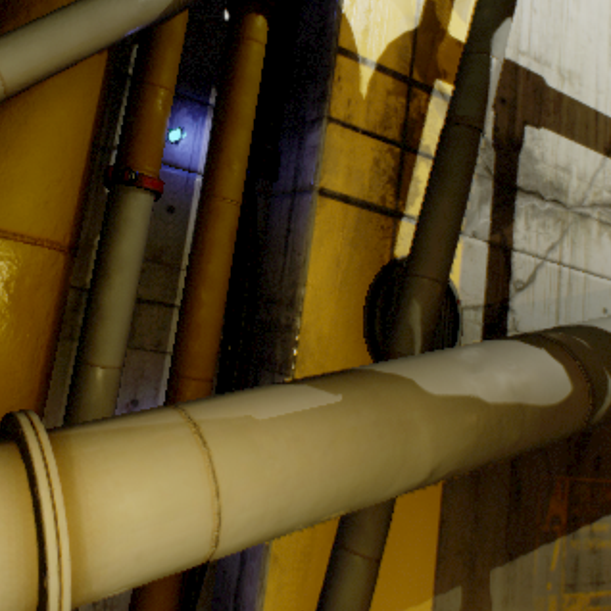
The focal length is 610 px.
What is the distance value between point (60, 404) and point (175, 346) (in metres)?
0.70

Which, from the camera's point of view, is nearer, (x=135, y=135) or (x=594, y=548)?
(x=135, y=135)

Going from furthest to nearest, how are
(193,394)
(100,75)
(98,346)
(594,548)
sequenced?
(594,548)
(193,394)
(98,346)
(100,75)

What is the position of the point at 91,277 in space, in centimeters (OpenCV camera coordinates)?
(-122, -15, 336)

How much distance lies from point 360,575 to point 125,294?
1.86 meters

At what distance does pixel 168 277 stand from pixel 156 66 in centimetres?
126

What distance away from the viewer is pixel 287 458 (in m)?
2.19

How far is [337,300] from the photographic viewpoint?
3.91m

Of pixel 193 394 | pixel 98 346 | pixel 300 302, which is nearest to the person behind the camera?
pixel 98 346

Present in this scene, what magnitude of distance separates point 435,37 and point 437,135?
2.33 feet

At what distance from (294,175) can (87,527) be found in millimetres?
2673

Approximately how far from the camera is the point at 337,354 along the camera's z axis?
3924mm

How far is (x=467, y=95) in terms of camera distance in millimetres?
3919

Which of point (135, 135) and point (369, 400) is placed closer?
point (369, 400)

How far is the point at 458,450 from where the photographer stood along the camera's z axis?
106 inches

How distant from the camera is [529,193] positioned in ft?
16.6

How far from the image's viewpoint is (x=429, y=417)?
2609 millimetres

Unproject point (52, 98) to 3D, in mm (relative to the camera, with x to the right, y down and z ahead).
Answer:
(-1112, -906, 2463)

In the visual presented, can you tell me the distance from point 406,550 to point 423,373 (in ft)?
6.59

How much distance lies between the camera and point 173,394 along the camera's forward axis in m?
3.37

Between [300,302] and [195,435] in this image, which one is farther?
[300,302]

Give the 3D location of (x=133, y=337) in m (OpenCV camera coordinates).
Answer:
(-1.01, 0.18, 3.55)

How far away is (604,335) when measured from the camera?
3.53 m
